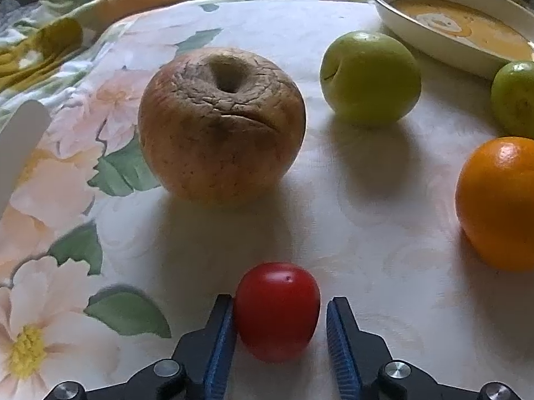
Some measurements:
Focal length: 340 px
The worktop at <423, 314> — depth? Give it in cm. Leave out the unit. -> 12.5
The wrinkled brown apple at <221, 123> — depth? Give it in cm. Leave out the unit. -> 10.9
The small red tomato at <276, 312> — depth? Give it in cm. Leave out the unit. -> 10.2
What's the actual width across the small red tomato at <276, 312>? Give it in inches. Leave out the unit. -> 1.1
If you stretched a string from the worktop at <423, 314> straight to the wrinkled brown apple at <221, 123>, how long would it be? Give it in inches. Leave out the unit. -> 4.1
